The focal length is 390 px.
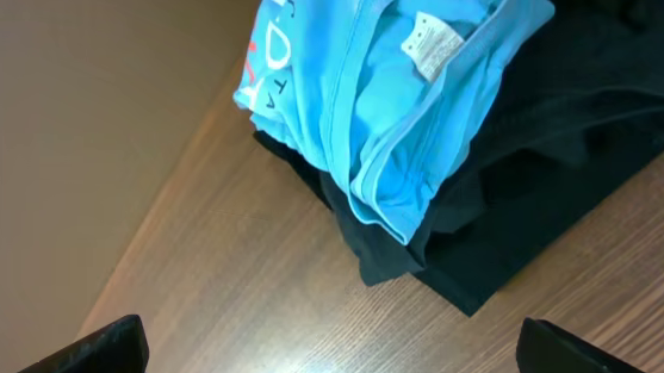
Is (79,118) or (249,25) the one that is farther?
(249,25)

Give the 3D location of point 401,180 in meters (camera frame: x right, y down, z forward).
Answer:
(0.042, -0.004, 0.231)

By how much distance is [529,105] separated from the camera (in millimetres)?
233

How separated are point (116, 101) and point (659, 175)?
0.53 m

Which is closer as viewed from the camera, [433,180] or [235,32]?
[433,180]

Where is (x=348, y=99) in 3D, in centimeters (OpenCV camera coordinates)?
(1.1, -5.4, 24.1)

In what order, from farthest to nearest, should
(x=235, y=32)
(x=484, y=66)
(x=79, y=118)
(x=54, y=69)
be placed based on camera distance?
(x=235, y=32)
(x=79, y=118)
(x=54, y=69)
(x=484, y=66)

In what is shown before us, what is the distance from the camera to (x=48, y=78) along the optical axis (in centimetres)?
39.9

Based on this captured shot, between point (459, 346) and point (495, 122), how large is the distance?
0.637 ft

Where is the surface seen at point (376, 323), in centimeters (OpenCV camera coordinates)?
(4.3, 13.1, 36.6)

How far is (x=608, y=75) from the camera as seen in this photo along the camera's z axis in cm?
22.3

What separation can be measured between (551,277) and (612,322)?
0.156 feet

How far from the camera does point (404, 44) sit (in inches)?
8.74

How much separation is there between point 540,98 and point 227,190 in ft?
1.27

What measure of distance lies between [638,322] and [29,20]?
555mm

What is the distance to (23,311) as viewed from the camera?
0.58m

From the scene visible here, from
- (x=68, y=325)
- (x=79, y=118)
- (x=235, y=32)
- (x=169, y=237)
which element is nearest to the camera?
(x=79, y=118)

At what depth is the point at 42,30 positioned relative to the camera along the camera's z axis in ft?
1.21

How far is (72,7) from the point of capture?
37.2cm

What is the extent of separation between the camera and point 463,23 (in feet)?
0.69

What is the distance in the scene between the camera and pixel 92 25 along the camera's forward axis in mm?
392

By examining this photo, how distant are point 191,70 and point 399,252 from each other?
0.38 m

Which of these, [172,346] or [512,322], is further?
[172,346]
